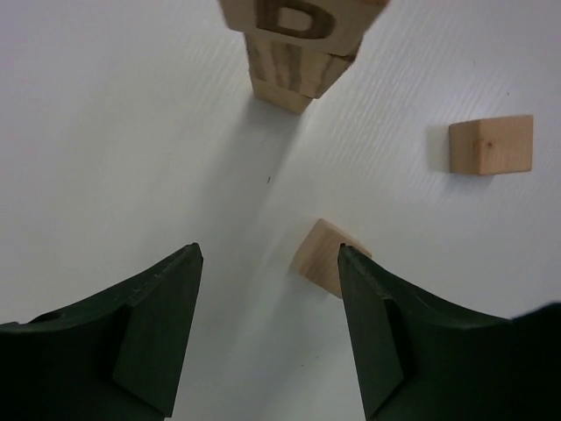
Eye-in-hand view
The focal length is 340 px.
Measured against the block near x=487, y=146, the wooden brick near x=307, y=72 falls to the left in the image.
Pushing the block near x=487, y=146 to the wooden brick near x=307, y=72 moves it, in depth from the camera, closer
